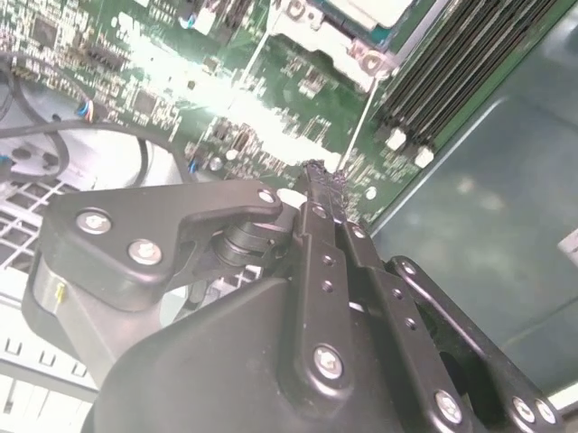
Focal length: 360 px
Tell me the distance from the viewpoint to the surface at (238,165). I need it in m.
0.226

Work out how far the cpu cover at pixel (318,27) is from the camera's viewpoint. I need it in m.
0.177

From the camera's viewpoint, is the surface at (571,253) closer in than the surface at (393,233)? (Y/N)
Y

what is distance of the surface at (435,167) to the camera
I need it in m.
0.214

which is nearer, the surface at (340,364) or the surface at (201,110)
surface at (340,364)

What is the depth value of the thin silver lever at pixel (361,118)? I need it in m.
0.205

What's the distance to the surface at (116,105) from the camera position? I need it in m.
0.207

